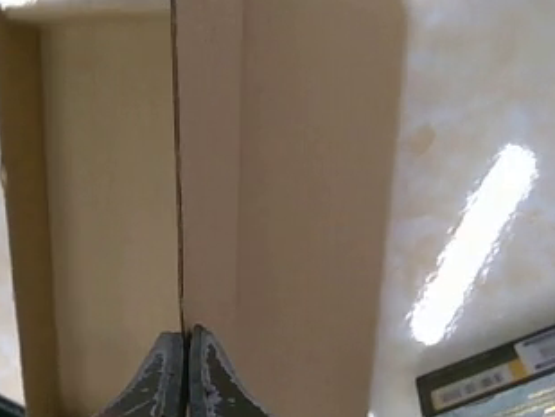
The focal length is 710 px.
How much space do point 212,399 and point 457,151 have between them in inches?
13.23

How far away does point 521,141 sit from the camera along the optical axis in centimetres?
40.8

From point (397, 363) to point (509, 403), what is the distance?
7.4cm

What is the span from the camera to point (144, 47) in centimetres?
40.0

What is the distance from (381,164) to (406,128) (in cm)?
2.4

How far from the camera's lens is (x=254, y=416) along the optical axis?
0.095 m

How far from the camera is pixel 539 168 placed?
1.347 ft

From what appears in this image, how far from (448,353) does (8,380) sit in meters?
0.297

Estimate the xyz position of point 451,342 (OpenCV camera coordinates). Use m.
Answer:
(0.105, 0.082, 0.437)

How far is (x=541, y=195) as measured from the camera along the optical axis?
0.413 meters

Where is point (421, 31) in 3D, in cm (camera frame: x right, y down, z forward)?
(7.8, -9.7, 40.0)

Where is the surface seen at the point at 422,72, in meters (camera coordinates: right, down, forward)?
(0.080, -0.075, 0.405)

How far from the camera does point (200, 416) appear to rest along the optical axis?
3.74 inches

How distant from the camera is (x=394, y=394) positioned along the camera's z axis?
0.448 m

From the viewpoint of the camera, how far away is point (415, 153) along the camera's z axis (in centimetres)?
41.5

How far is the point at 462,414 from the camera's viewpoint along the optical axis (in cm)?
39.5

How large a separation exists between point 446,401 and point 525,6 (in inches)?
8.68

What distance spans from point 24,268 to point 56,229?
0.033 m
